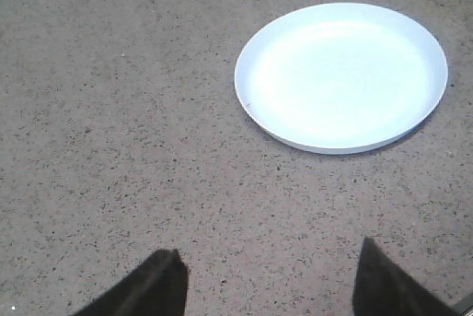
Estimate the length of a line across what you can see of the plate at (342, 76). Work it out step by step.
Physical size ≈ 18.2 cm
Edge pixels: (234, 78), (447, 78)
Size in pixels = 447 - 234 = 213 px
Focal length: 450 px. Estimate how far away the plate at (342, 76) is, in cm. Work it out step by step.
Depth = focal length × physical size / size in pixels = 450 × 18.2 / 213 = 38.5 cm
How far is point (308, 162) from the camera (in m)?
0.364
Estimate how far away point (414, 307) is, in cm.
8.8
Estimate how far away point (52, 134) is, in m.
0.413
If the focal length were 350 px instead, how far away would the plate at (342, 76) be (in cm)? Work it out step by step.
Depth = focal length × physical size / size in pixels = 350 × 18.2 / 213 = 29.9 cm
